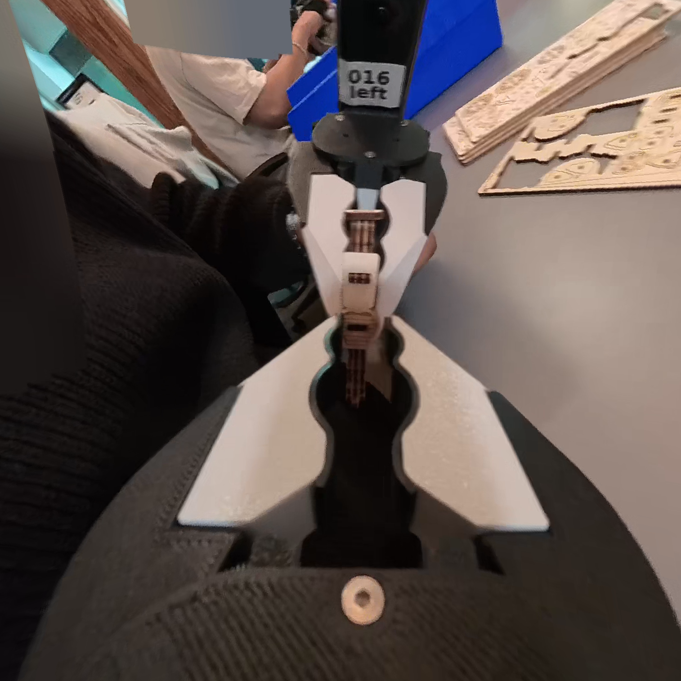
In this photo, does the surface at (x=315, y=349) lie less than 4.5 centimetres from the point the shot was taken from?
No.
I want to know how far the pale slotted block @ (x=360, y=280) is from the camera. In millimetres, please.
145 millimetres from the camera.
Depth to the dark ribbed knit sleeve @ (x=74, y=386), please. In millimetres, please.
Around 181 millimetres.
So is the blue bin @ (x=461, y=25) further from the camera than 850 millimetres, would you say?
No.
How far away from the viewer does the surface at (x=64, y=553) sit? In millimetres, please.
Roughly 153 millimetres from the viewpoint.
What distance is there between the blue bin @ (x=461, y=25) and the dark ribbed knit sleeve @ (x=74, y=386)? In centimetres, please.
approx 53.6 centimetres
